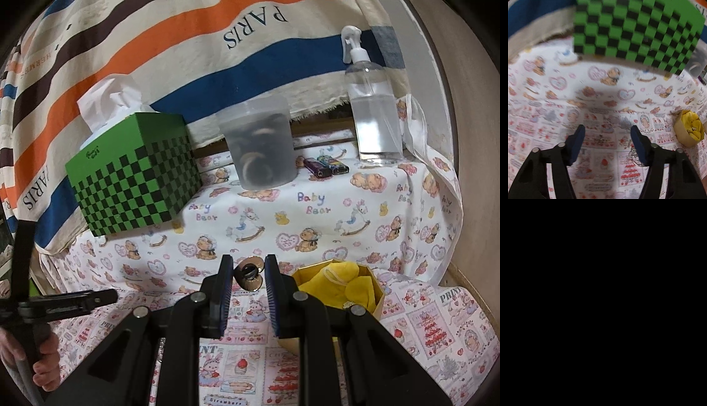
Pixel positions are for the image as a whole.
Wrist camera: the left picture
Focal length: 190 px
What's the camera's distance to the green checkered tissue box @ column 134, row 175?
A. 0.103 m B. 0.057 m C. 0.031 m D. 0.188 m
D
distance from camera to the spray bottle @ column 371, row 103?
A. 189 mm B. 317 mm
A
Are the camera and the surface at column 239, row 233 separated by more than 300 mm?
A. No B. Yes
A
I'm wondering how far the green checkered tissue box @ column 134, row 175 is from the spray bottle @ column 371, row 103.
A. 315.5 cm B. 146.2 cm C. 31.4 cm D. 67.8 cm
C
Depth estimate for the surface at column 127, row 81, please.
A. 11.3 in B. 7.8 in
B
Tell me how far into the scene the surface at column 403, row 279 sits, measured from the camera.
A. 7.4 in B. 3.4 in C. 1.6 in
A
